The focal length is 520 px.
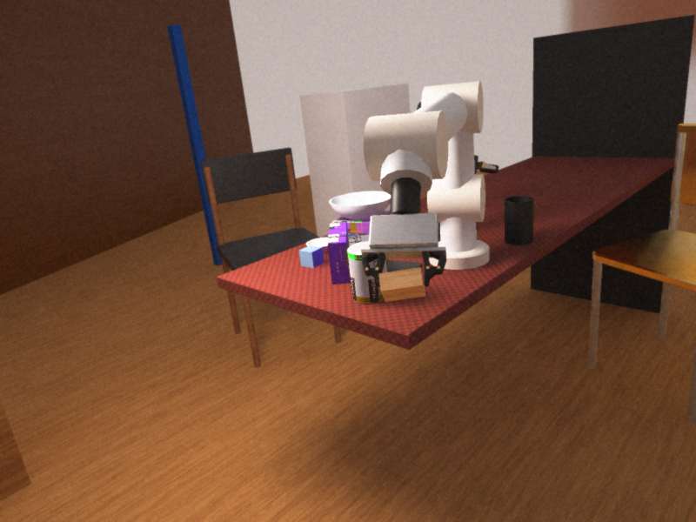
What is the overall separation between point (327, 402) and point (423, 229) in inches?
52.27

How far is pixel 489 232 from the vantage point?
4.569 feet

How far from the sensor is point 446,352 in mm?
2174

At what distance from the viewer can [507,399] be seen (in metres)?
1.824

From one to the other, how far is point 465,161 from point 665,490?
41.45 inches

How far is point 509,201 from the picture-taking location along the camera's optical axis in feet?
4.252

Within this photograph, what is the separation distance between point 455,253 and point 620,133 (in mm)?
1480

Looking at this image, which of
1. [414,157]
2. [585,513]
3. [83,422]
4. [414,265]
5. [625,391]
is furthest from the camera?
[83,422]

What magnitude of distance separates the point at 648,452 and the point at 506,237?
0.817 metres

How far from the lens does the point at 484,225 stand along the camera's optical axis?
146.0 centimetres

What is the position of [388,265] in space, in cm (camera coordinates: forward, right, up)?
(120.2, 9.4, -1.1)

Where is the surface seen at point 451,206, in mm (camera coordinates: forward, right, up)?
(1118, 224, 117)

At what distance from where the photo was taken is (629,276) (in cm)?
234.6

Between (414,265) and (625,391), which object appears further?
(625,391)

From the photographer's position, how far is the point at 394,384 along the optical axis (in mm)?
1991

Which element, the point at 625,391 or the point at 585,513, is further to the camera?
the point at 625,391

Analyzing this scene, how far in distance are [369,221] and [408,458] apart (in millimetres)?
757

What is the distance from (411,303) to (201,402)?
1.301 metres

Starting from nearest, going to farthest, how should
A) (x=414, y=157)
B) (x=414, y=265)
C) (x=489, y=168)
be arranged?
(x=414, y=157)
(x=414, y=265)
(x=489, y=168)

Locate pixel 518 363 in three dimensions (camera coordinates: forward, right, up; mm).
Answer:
(2041, 670, -402)

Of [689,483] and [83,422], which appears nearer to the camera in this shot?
[689,483]

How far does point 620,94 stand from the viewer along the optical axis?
2149 millimetres

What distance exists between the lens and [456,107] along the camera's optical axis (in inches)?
38.43
